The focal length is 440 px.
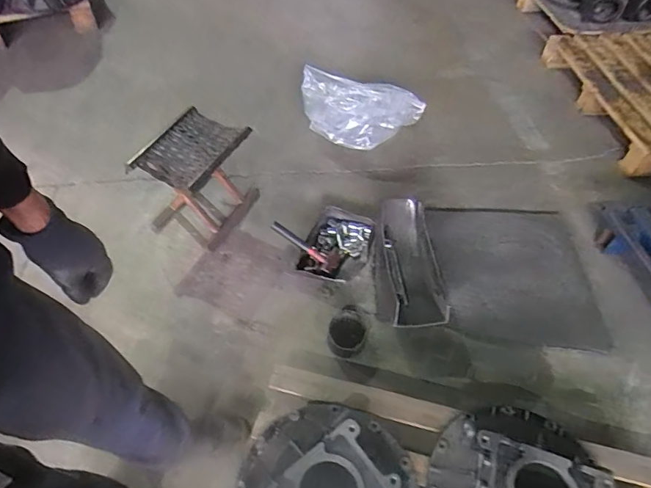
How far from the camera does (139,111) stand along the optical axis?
207.1cm

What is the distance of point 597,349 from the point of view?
49.85 inches

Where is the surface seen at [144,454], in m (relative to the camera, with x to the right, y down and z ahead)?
(-0.375, 0.436, 0.911)

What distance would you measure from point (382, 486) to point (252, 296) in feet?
2.200

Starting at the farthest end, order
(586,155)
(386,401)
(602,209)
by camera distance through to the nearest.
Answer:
(586,155)
(602,209)
(386,401)

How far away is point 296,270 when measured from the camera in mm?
1399

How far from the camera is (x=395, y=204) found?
59.01 inches

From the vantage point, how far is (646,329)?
1266 millimetres

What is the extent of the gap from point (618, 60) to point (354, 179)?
1.244 metres

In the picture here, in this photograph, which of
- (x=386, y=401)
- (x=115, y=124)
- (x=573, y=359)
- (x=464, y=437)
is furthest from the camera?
(x=115, y=124)

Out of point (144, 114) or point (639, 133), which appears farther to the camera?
point (144, 114)

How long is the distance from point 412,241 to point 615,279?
0.604 meters

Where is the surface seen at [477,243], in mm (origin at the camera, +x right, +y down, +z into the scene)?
(510, -4, 1515)

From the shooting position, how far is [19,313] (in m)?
0.487

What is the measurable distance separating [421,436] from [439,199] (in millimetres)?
893

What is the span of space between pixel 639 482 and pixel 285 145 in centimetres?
152.4

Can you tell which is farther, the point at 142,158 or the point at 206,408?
the point at 142,158

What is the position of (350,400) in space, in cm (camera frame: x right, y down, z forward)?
(5.9, 37.6, 107.7)

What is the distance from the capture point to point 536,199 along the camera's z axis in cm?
162.4

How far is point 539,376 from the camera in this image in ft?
4.136

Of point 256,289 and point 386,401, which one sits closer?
point 386,401

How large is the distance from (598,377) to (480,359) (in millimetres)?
305

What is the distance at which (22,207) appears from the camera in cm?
48.2
